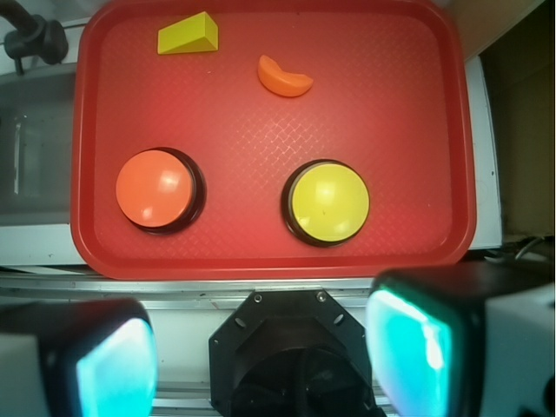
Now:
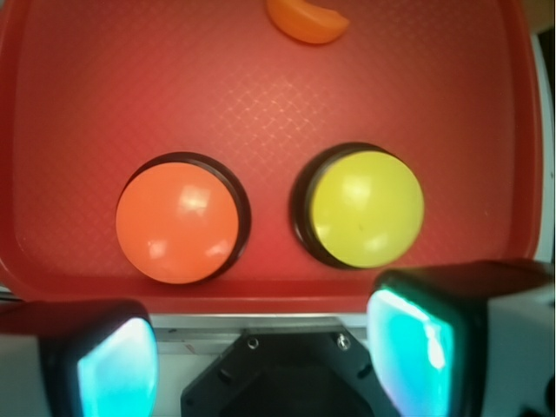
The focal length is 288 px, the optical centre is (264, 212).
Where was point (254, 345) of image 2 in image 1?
[259, 299]
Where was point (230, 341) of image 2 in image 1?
[243, 299]
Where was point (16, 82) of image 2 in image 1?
[94, 130]
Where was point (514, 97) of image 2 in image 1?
[446, 118]
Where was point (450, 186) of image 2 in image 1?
[397, 186]
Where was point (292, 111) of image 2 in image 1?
[279, 142]
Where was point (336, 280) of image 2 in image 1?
[316, 256]
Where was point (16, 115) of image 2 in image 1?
[95, 151]
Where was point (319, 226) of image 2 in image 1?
[299, 216]
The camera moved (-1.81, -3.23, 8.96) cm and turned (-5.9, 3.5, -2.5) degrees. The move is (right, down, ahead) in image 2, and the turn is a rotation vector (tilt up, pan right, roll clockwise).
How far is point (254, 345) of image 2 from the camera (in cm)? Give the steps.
Match in image 1: (259, 299)
Lens distortion: small
With the camera's turn undone = (259, 299) rotated by (5.9, -3.5, 2.5) degrees = (239, 267)
Disparity in y = 267 - 345 = -78 px
Pixels from centre = 267 - 212 = 55 px
Depth = (focal length × move down - pixels from centre × move ahead) / disparity = (288 × (-3.23) - 55 × 8.96) / (-78) = (-930.24 - 492.8) / (-78) = -1423.04 / (-78) = 18.2 cm
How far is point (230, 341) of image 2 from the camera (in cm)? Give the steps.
Match in image 1: (243, 299)
Lens distortion: small
With the camera's turn undone = (243, 299) rotated by (5.9, -3.5, 2.5) degrees = (223, 267)
Disparity in y = 267 - 341 = -74 px
Pixels from centre = 267 - 212 = 55 px
Depth = (focal length × move down - pixels from centre × move ahead) / disparity = (288 × (-3.23) - 55 × 8.96) / (-74) = (-930.24 - 492.8) / (-74) = -1423.04 / (-74) = 19.2 cm
